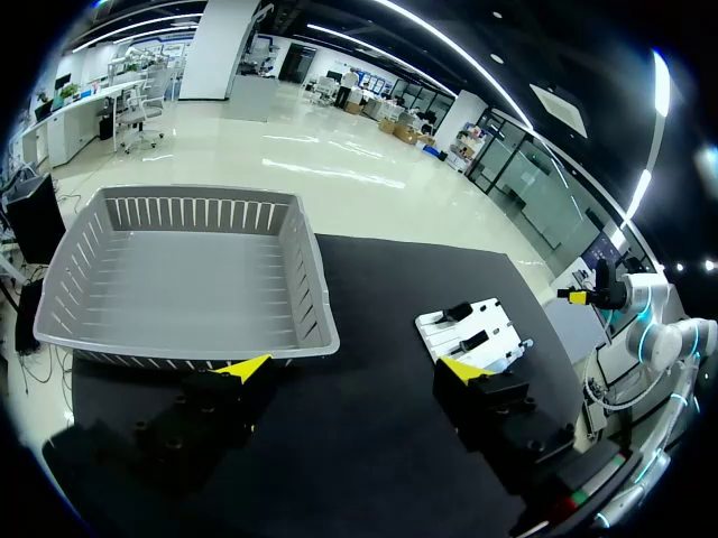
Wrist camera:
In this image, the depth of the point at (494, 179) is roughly 187 in.
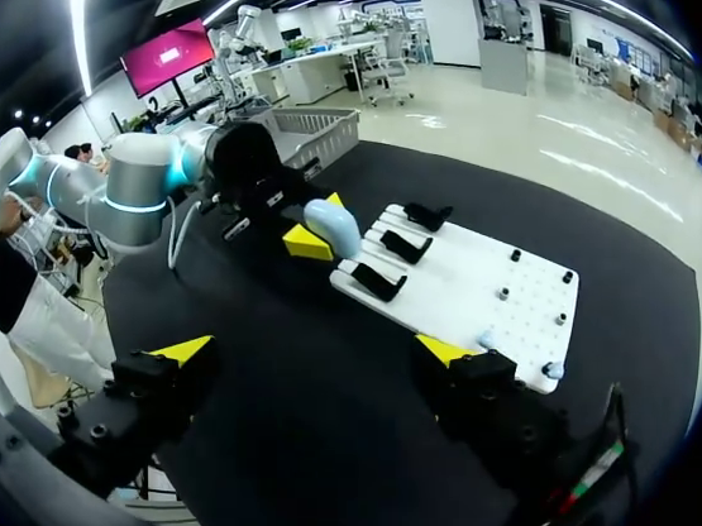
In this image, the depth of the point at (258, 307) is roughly 13 in.
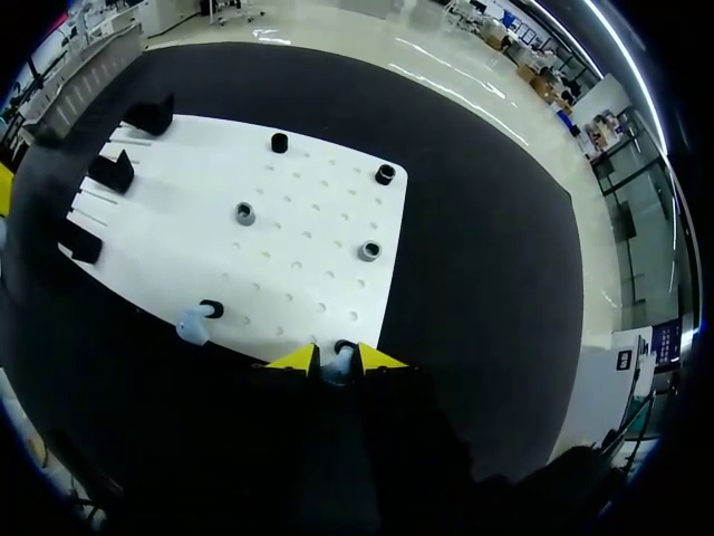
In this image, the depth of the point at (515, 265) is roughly 8 in.
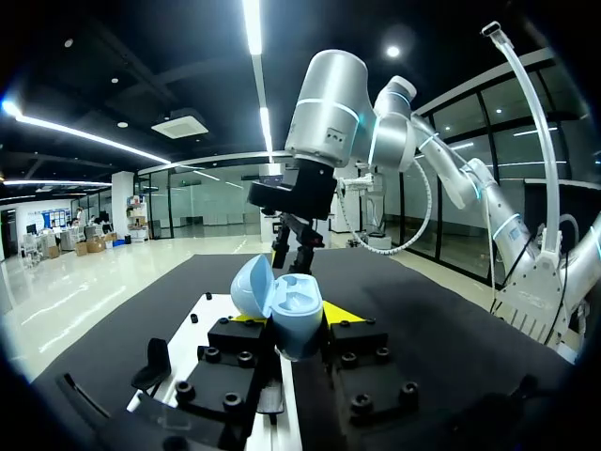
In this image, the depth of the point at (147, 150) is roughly 151 in.
